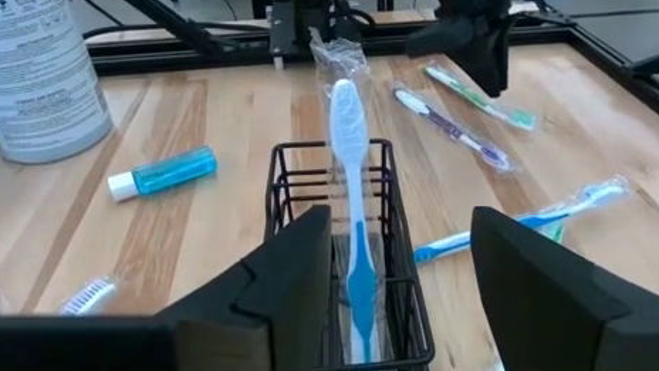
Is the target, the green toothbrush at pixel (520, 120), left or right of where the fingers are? right
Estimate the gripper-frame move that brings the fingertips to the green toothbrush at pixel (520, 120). 16.4 cm to the right, then 9.4 cm down, then 38.0 cm forward
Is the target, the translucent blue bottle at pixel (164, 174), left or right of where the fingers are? left
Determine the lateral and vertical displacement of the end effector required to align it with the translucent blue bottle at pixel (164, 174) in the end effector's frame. 18.2 cm to the left, then 11.1 cm down
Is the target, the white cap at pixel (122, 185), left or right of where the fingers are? left
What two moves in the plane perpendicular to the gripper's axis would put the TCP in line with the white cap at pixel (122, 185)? 21.4 cm to the left, then 11.5 cm down
